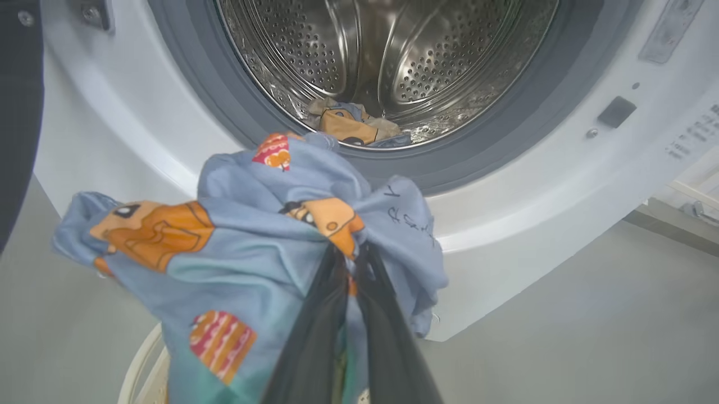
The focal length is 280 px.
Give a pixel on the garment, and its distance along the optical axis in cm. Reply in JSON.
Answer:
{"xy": [253, 240], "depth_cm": 8.4}

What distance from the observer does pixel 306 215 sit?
0.284ft

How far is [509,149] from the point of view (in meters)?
0.24

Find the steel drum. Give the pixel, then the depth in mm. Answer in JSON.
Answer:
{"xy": [394, 50], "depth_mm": 488}

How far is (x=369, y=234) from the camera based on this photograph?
0.289 feet

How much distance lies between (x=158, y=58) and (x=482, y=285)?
16.82 inches

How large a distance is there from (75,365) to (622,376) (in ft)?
3.42

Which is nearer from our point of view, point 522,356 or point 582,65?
point 582,65

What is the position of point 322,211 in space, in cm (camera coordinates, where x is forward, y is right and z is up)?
(8.3, -1.1, -0.5)

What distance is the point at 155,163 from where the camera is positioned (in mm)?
250

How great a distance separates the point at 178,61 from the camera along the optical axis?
0.661 ft

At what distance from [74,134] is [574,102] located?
42.3cm

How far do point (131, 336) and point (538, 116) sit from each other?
56.7 cm

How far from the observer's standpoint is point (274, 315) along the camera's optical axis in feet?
0.25

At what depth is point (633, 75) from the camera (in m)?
0.19

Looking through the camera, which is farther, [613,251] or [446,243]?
[613,251]

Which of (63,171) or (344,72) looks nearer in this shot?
(63,171)

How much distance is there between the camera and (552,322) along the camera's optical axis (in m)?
0.66

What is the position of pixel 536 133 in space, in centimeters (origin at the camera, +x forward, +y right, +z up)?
(23.0, 15.0, 5.4)
